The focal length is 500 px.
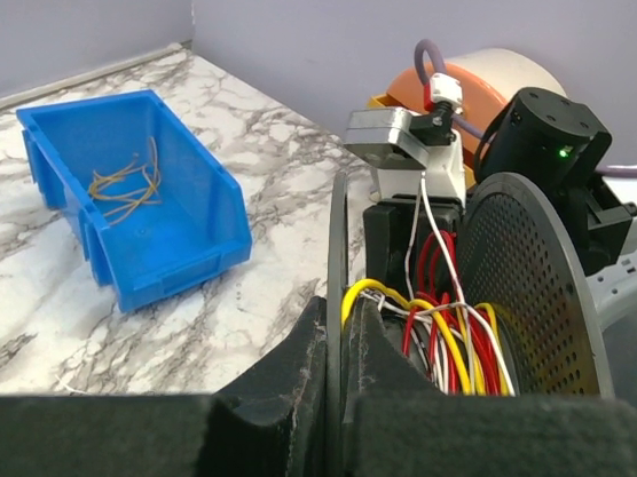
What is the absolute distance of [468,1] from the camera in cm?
69.0

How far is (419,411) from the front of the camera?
33 mm

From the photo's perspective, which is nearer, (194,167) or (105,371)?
(105,371)

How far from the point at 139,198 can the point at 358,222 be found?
29.5 centimetres

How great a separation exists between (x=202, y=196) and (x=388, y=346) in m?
0.540

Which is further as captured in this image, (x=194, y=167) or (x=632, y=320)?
(x=632, y=320)

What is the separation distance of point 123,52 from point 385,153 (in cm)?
76.7

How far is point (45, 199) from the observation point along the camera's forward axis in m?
0.607

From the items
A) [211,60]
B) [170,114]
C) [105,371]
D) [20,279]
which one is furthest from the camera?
[211,60]

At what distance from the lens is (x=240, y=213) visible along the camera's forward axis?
0.564 metres

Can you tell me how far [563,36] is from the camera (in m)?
0.642

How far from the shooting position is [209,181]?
0.590m

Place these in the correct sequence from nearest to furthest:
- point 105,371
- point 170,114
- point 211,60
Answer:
point 105,371 → point 170,114 → point 211,60

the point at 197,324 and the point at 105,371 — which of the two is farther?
the point at 197,324

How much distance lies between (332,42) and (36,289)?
58.3cm

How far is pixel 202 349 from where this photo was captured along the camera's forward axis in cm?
53.5

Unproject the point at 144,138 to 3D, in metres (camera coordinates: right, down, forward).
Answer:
(-0.223, -0.129, 0.668)

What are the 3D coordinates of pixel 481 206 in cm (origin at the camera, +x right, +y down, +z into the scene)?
(6.5, -1.3, 19.1)

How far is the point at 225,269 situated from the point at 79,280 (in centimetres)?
15.5

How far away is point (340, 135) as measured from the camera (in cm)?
91.6

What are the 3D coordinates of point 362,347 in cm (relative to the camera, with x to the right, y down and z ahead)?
(0.9, 2.2, 10.1)

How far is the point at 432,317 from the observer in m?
0.163

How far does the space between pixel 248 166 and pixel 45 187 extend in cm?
27.1
